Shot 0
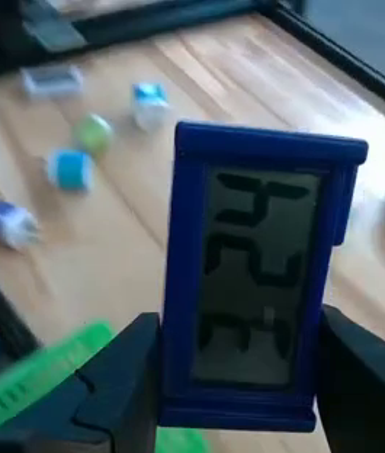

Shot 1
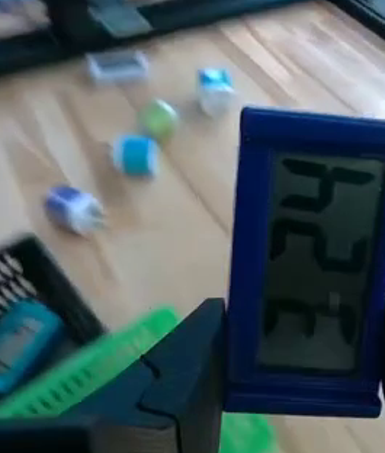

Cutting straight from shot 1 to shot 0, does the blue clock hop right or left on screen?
left
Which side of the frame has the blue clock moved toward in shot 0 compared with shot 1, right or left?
left
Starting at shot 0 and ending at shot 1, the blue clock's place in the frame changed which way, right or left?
right
